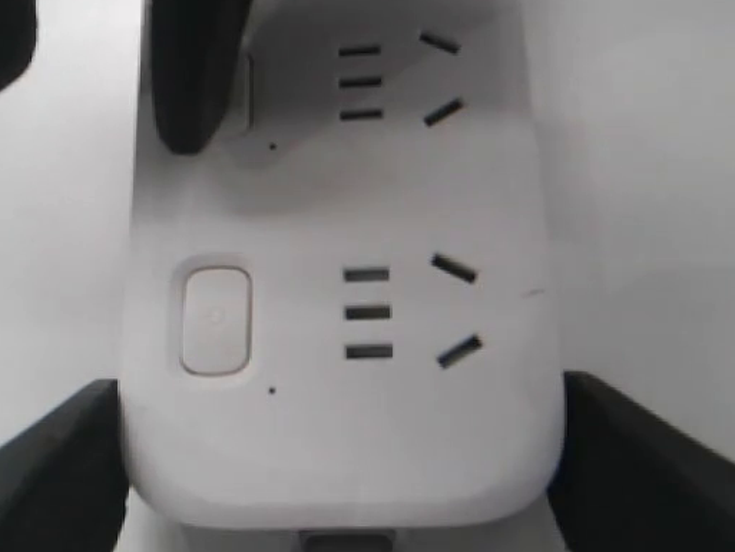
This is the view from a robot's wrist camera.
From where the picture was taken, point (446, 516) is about 10.1 cm away.
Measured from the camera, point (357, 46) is 12.3 cm away.
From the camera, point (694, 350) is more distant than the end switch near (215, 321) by 3.2 cm.
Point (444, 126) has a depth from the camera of 11.9 cm.
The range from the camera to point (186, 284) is 11.1 cm.
